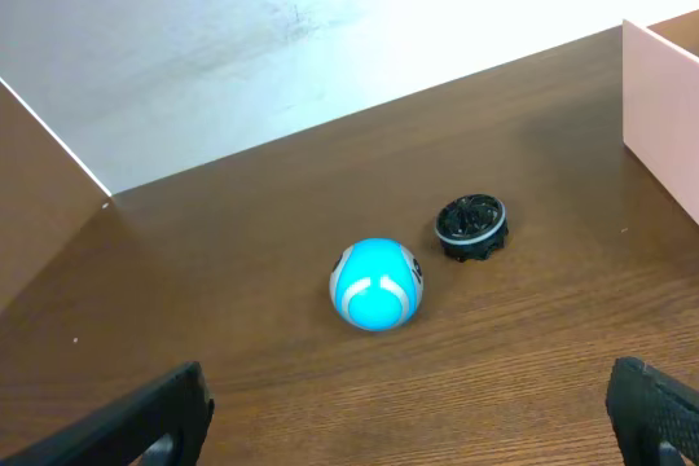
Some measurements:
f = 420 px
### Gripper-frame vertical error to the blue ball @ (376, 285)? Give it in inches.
2.6 inches down

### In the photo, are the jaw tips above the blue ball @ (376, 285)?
no

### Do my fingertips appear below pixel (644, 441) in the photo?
no

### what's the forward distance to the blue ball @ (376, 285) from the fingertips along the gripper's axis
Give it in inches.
approximately 5.5 inches

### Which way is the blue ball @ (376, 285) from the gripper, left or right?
left

